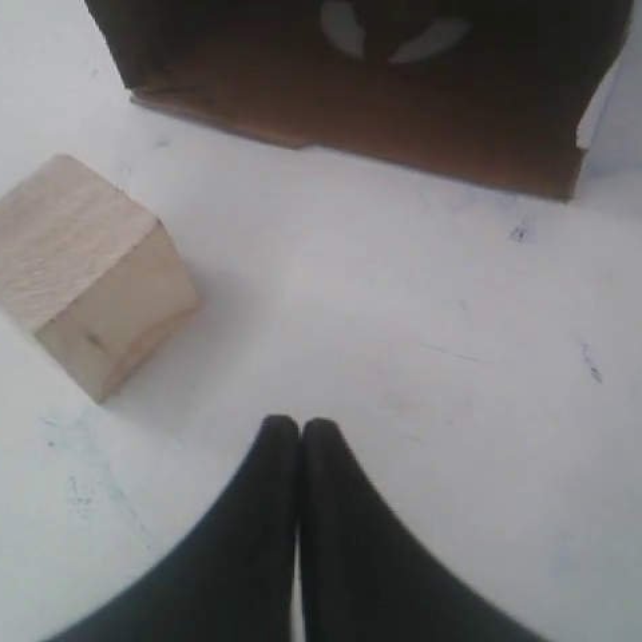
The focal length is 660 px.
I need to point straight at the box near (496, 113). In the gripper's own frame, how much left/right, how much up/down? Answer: 0.103 metres right and 0.040 metres up.
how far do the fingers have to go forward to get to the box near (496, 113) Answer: ~0.243 metres.
